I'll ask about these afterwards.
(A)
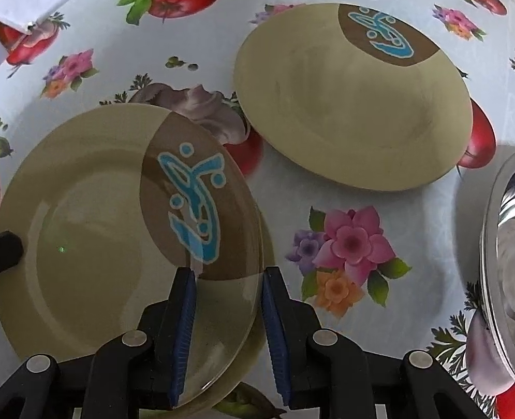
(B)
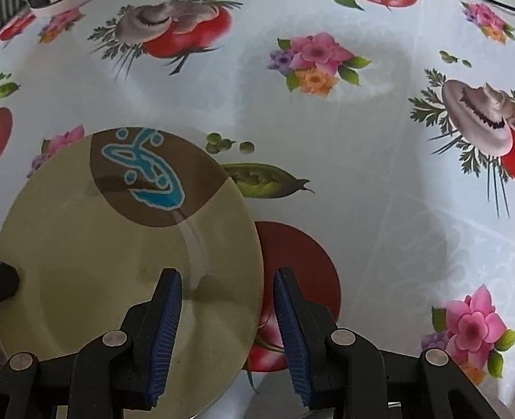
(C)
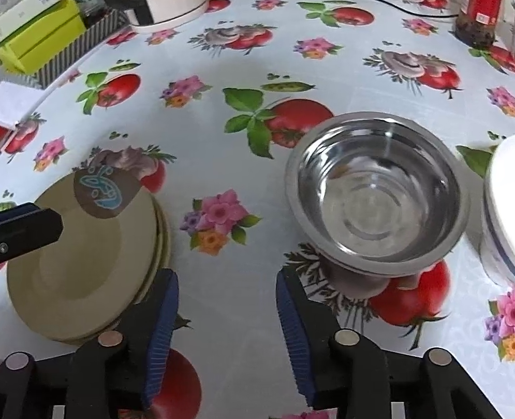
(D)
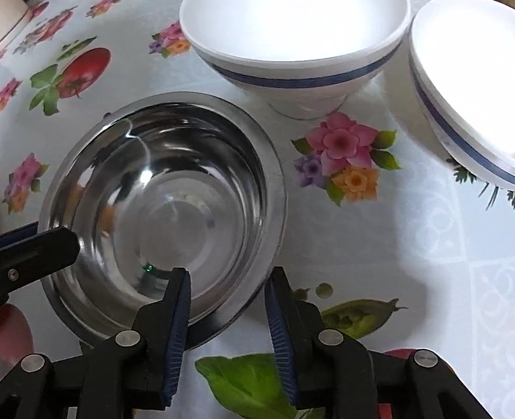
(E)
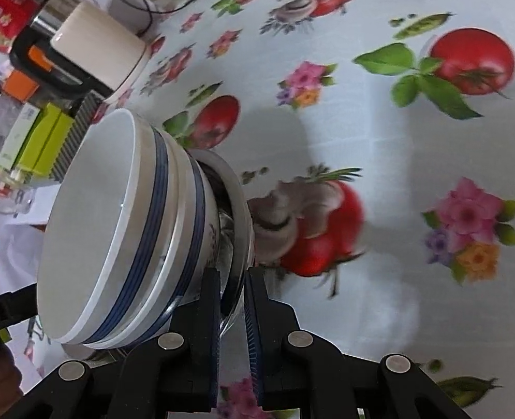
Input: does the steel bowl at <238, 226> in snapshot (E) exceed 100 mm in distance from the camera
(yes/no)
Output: Yes.
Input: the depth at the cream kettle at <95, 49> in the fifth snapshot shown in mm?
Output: 450 mm.
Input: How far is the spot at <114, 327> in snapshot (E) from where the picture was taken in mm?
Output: 110 mm.
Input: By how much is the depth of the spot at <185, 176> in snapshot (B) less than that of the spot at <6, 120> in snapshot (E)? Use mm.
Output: 572 mm.
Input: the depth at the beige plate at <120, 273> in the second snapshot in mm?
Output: 137 mm.
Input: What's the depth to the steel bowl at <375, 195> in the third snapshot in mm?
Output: 236 mm.
